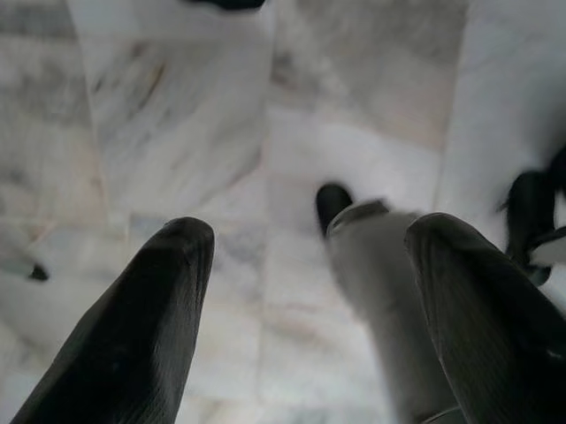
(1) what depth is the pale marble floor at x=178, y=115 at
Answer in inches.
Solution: 25.6 inches
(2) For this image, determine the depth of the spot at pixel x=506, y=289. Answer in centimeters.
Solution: 6.5 centimeters
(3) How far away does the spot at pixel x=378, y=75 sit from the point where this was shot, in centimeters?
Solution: 61.0 centimeters
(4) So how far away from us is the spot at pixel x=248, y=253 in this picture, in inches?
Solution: 26.4 inches
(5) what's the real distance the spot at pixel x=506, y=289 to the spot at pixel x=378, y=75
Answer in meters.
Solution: 0.610 meters
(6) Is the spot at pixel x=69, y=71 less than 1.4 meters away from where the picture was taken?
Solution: Yes
